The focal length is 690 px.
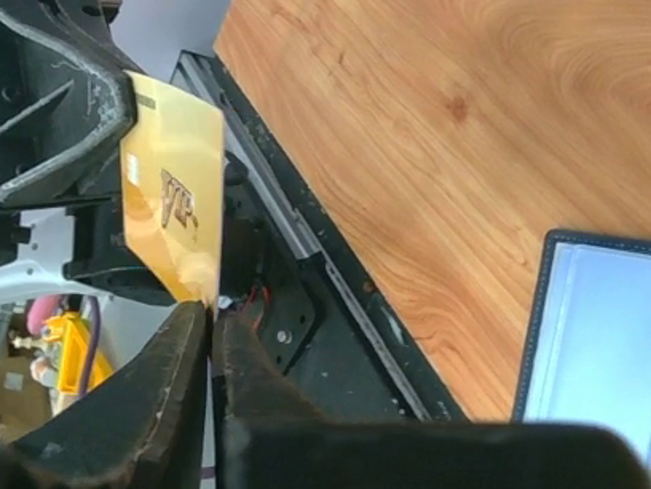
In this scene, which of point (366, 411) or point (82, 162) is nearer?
point (82, 162)

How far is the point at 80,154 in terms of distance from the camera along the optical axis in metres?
0.20

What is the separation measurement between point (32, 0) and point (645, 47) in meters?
0.25

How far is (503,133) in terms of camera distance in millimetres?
368

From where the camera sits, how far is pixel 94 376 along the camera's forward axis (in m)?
0.81

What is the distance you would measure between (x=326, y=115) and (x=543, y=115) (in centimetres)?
18.9

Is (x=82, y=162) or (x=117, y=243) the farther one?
(x=117, y=243)

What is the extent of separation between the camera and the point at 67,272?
45.3 centimetres

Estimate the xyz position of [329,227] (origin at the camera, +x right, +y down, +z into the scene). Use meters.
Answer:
(0.001, -0.012, 0.485)

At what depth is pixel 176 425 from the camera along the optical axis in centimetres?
8.2

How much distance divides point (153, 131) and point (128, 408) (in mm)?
103

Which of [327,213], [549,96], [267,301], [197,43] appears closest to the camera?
[549,96]

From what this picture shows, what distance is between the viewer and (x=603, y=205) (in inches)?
12.48

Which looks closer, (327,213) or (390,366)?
(390,366)

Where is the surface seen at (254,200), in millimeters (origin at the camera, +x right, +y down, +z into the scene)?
(-60, -37, 565)

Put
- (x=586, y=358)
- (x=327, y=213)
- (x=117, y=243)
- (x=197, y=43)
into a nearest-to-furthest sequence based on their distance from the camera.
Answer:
(x=586, y=358) < (x=117, y=243) < (x=327, y=213) < (x=197, y=43)

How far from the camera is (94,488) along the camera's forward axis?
1.67 inches

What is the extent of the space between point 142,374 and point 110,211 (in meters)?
0.37

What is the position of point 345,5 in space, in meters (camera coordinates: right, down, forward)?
(0.013, -0.173, 0.499)

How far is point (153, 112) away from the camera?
17.5 centimetres

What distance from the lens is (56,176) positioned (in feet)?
0.70

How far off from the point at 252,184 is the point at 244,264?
0.295 ft

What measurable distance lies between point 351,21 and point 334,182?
117mm
